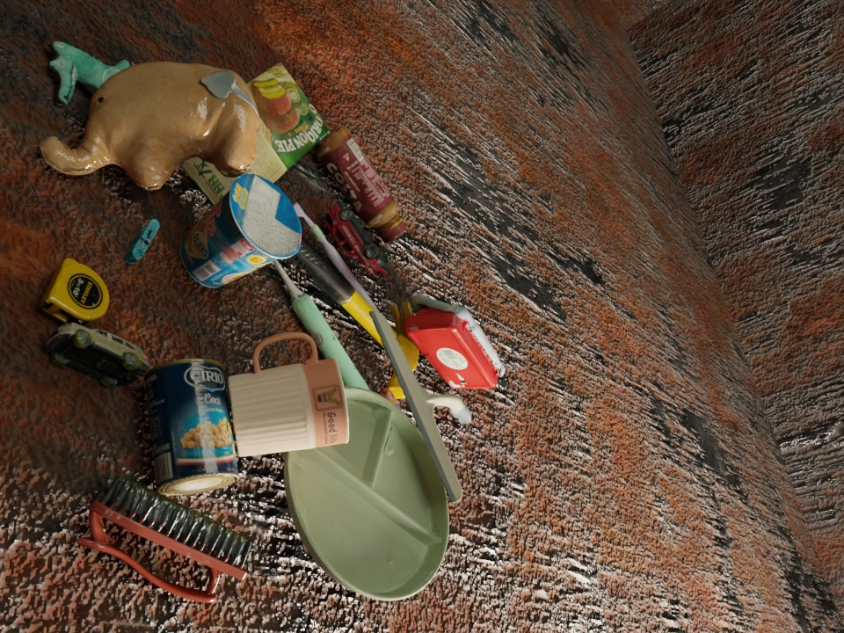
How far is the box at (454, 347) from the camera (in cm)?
109.4
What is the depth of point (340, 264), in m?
1.06
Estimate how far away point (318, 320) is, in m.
0.96
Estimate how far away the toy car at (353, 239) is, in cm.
107.5
